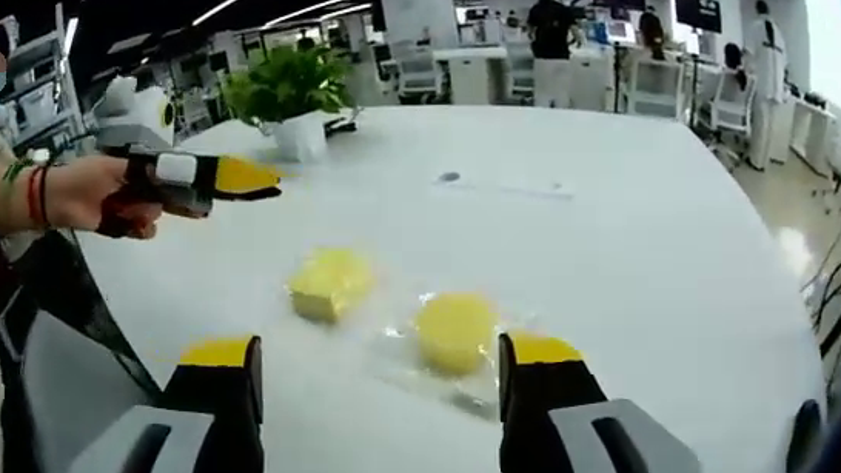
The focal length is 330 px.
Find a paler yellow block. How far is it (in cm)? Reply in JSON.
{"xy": [335, 279], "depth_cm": 37.4}
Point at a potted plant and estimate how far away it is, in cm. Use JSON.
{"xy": [293, 85], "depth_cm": 77.2}
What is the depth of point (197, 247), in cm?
57.0
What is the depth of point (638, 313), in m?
0.27
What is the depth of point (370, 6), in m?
5.17
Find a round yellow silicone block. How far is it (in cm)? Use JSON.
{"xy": [458, 321], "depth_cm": 29.0}
